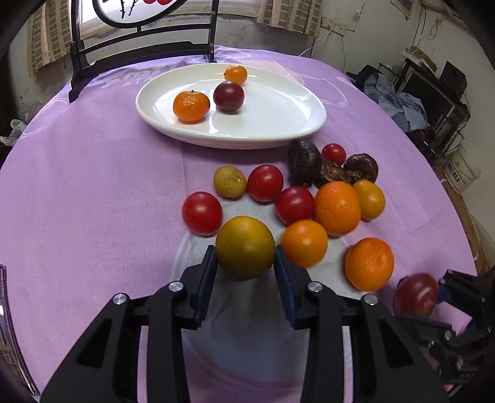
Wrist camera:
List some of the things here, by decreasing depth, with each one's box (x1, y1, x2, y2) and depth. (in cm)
1. orange cherry tomato: [224, 65, 248, 85], 26.2 cm
2. white oval plate: [136, 63, 326, 149], 25.0 cm
3. red cherry tomato: [321, 143, 346, 166], 19.3 cm
4. dark dried mushroom: [321, 159, 355, 184], 17.2 cm
5. dark dried mushroom: [343, 153, 378, 183], 17.1 cm
6. dark dried mushroom: [288, 140, 322, 187], 15.8 cm
7. red cherry tomato: [247, 164, 283, 203], 14.6 cm
8. red cherry tomato: [275, 186, 315, 225], 13.9 cm
9. red cherry tomato: [182, 192, 223, 236], 12.7 cm
10. orange cherry tomato: [279, 220, 328, 268], 11.9 cm

